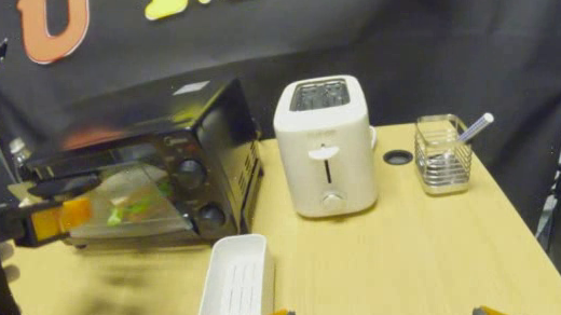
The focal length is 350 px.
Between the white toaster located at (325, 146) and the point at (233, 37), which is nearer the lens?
Should be the white toaster located at (325, 146).
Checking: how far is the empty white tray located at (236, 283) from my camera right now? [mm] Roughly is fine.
It's 387 millimeters away.
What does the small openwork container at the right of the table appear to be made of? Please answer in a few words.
Shiny metal wire
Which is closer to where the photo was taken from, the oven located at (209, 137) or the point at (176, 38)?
The oven located at (209, 137) is nearer the lens.
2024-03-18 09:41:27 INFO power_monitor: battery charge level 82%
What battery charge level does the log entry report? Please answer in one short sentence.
The reported battery charge level is 82%.
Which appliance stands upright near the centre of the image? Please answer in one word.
Toaster
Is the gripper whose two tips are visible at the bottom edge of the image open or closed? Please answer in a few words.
It is open.
